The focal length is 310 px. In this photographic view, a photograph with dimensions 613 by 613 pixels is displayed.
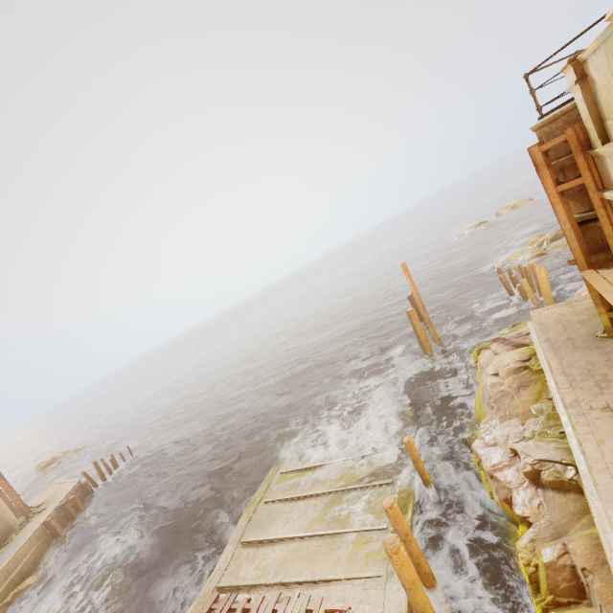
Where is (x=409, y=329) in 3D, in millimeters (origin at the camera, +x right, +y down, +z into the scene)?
(8283, 1811, 24656)

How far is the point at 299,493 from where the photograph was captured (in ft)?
39.8

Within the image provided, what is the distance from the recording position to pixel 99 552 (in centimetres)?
1670

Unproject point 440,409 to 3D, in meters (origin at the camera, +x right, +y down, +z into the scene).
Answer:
(6.05, 4.66, 13.87)

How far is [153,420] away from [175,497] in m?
26.1

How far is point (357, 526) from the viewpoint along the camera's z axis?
30.4 ft

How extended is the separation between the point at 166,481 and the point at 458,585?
67.0 ft

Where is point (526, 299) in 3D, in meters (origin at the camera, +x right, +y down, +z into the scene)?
(12.00, -0.39, 16.73)

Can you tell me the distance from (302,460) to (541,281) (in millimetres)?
14028

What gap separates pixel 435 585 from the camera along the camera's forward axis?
6.96 m

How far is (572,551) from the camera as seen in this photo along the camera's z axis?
17.2 ft

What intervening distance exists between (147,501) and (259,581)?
49.7 feet

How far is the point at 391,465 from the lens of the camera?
11.0 meters

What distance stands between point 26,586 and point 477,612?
21994 mm

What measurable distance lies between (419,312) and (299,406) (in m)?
10.8

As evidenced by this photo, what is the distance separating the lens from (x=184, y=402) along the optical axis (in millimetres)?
41531

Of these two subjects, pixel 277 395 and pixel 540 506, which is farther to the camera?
pixel 277 395

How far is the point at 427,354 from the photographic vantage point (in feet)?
56.3

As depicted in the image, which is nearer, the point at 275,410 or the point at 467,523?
the point at 467,523

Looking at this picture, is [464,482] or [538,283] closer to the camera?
[464,482]

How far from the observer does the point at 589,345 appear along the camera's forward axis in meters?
7.21

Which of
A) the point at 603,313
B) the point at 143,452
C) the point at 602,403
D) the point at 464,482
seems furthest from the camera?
the point at 143,452

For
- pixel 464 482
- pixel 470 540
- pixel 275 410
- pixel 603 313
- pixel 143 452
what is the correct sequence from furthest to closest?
pixel 143 452, pixel 275 410, pixel 464 482, pixel 470 540, pixel 603 313
